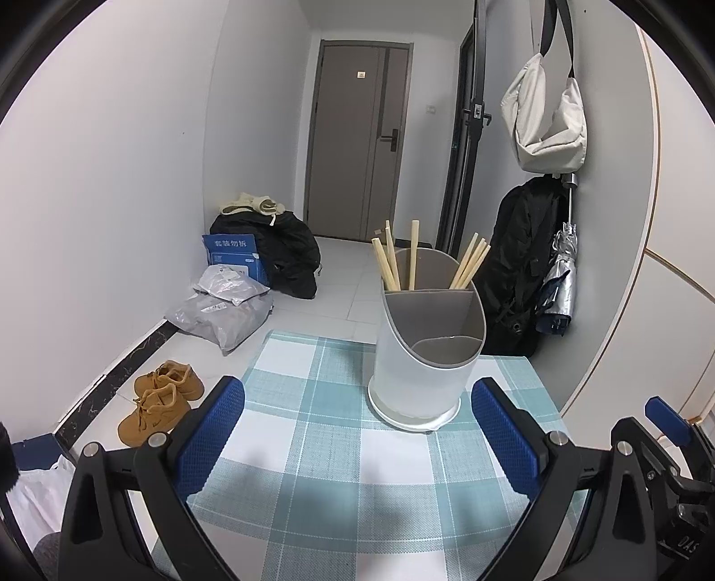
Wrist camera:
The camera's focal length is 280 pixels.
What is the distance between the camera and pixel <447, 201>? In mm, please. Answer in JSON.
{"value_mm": 2095}

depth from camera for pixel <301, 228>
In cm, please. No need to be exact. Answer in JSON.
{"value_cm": 133}

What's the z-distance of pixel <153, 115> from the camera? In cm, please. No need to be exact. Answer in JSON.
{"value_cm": 64}

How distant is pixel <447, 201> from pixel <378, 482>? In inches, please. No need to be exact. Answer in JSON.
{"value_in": 87}

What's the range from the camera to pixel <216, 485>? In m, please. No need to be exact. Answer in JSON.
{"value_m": 0.18}

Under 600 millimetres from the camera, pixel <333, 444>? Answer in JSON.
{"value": true}

